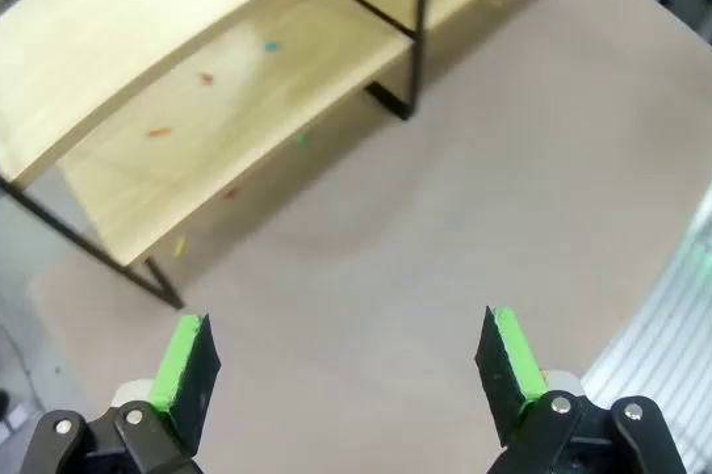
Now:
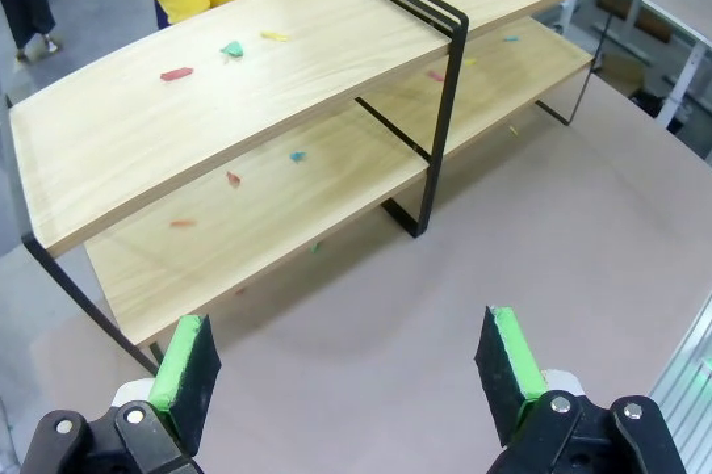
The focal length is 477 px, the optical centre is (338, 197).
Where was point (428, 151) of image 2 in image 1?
[410, 27]
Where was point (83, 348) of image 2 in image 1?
[79, 280]
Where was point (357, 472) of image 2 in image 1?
[368, 369]
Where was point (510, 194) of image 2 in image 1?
[499, 69]
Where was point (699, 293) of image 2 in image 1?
[702, 168]
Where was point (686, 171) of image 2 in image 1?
[680, 43]
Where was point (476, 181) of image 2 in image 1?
[462, 58]
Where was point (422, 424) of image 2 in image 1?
[429, 314]
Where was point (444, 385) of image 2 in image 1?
[448, 271]
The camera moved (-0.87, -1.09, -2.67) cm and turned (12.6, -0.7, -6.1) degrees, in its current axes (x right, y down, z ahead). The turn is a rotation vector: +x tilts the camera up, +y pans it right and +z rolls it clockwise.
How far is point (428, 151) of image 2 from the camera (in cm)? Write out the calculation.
Match in image 1: (410, 27)
Lens distortion: too large to triangulate
Estimated depth ~ 58.5 cm
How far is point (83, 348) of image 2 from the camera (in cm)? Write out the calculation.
Match in image 1: (79, 280)
Lens distortion: too large to triangulate
Estimated depth ~ 58.9 cm
